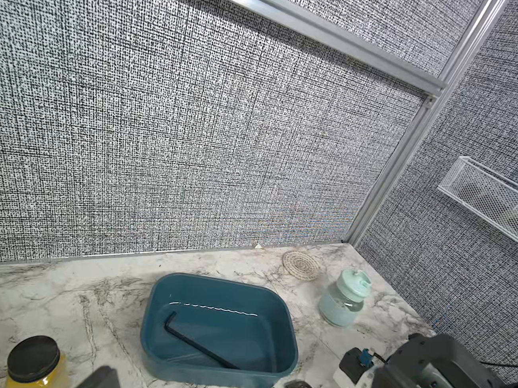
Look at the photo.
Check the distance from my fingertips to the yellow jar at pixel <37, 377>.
Something like 282 millimeters.
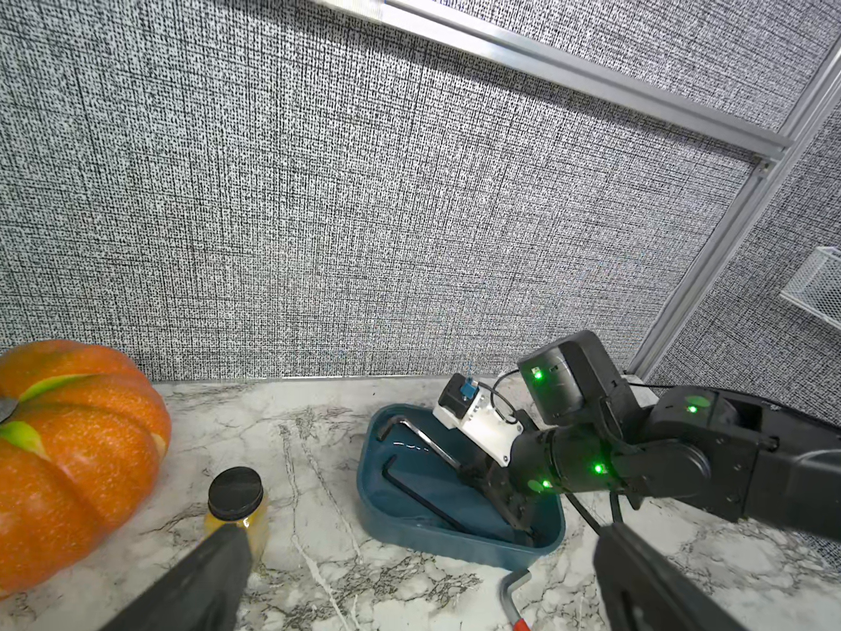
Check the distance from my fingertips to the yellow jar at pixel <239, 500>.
Something like 274 millimeters.
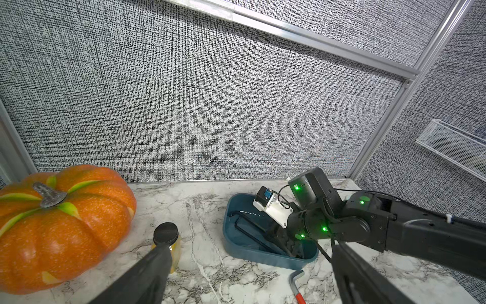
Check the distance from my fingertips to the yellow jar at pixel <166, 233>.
Something like 285 millimeters.
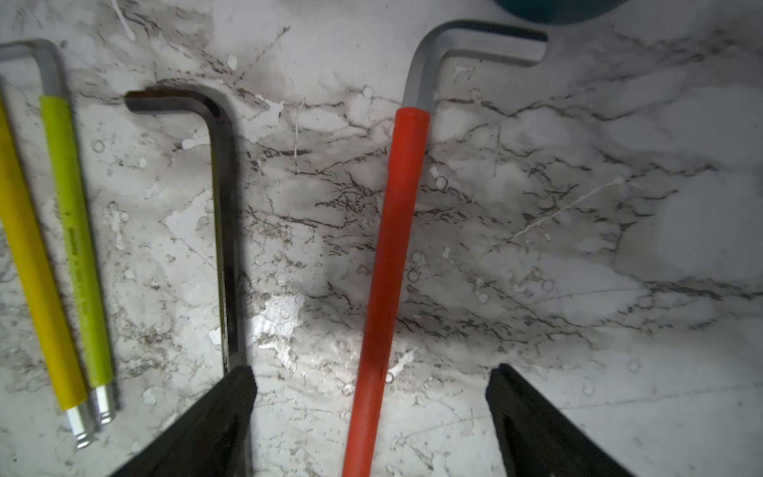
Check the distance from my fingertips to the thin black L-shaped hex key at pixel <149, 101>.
Something like 138 millimeters.
